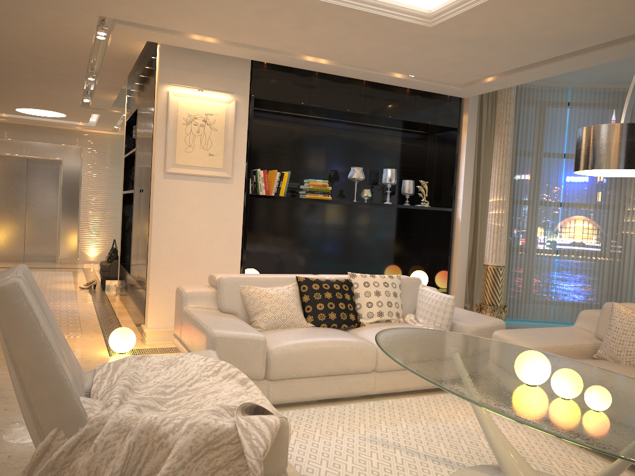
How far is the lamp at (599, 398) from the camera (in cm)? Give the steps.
Endpoints: (584, 397), (611, 397)
Physical span ≈ 10.3 cm
Apparent span = 611 − 584 = 27 px
Focal length ≈ 550 px
Depth = focal length × physical span ÷ apparent span = 550 × 10.3 ÷ 27 = 209.8 cm
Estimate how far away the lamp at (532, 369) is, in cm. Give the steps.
Endpoints: (514, 367), (551, 367)
Physical span ≈ 15.5 cm
Apparent span = 551 − 514 = 37 px
Depth = focal length × physical span ÷ apparent span = 550 × 15.5 ÷ 37 = 230.4 cm
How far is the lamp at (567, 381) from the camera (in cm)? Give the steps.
Endpoints: (551, 383), (583, 383)
Physical span ≈ 12.7 cm
Apparent span = 583 − 551 = 32 px
Depth = focal length × physical span ÷ apparent span = 550 × 12.7 ÷ 32 = 218.3 cm
